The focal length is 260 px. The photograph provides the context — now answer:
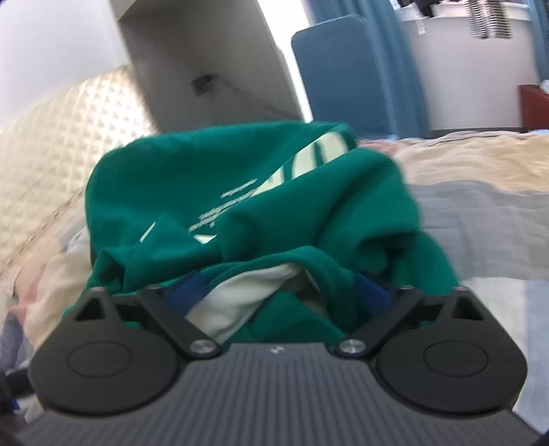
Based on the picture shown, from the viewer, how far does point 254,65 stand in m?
1.09

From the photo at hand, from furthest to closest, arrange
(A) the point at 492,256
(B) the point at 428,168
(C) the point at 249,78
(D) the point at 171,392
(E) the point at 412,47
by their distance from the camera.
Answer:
(E) the point at 412,47, (C) the point at 249,78, (B) the point at 428,168, (A) the point at 492,256, (D) the point at 171,392

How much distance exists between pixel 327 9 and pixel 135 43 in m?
1.35

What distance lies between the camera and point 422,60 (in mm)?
1427

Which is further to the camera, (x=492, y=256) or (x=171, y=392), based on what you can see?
(x=492, y=256)

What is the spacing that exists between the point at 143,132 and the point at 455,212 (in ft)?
3.54

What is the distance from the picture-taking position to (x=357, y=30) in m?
0.82

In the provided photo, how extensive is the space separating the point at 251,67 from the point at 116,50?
2.270ft

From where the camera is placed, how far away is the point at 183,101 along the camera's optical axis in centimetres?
113.5

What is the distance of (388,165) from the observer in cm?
21.5

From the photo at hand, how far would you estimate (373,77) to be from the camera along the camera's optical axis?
921mm

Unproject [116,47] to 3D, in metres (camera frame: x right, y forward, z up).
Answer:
(-0.775, 0.826, 0.802)

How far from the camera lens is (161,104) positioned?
3.348 ft

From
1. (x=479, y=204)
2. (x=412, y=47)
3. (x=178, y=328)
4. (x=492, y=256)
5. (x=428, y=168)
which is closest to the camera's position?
(x=178, y=328)

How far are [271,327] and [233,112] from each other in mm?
1332

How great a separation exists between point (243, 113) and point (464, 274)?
1287 mm

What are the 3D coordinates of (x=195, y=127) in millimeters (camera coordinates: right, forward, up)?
(-434, 1205, 453)

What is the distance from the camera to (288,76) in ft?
3.55

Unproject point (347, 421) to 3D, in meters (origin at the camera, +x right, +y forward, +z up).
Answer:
(0.013, 0.036, -0.039)

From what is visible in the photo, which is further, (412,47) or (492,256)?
(412,47)

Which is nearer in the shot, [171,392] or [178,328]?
[171,392]

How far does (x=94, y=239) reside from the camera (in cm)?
29.0

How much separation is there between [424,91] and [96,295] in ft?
7.08
